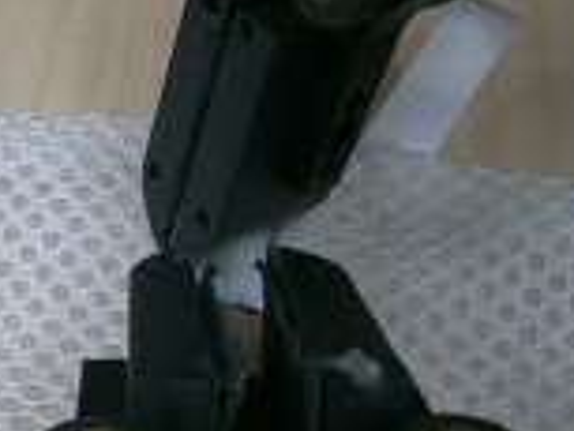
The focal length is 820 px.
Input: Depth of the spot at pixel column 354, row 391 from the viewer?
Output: Roughly 71 mm.
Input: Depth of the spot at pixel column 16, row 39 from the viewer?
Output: Roughly 148 mm.
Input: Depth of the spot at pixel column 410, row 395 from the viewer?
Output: Roughly 73 mm.
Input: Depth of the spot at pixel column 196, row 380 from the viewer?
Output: Roughly 71 mm.
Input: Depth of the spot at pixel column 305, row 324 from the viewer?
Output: Roughly 80 mm.
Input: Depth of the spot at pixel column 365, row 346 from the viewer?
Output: Roughly 77 mm.
